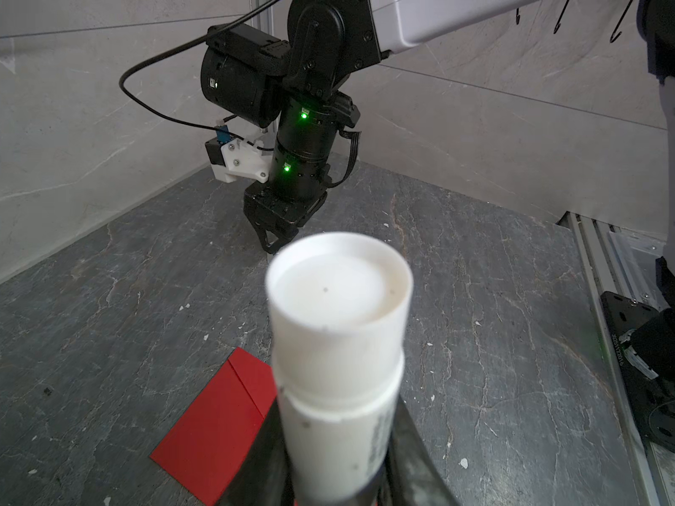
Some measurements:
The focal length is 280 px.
Question: I'd like the distance from the camera to the spot at pixel [654, 158]. In cm, please.
Answer: 47.7cm

Question: I'd like the distance from the camera to the spot at pixel [272, 42]. In cm, please.
Answer: 24.0cm

Question: I'd like the distance from the camera to the spot at pixel [594, 131]. In cm, please.
Answer: 48.8cm

Question: I'd like the distance from the camera to the spot at pixel [557, 246]. In cm, please.
Answer: 50.2cm

Question: I'd like the distance from the camera to the spot at pixel [445, 312]. In cm, please.
Answer: 38.4cm

Question: I'd like the distance from the camera to the spot at pixel [204, 21]. In cm, please.
Answer: 50.2cm

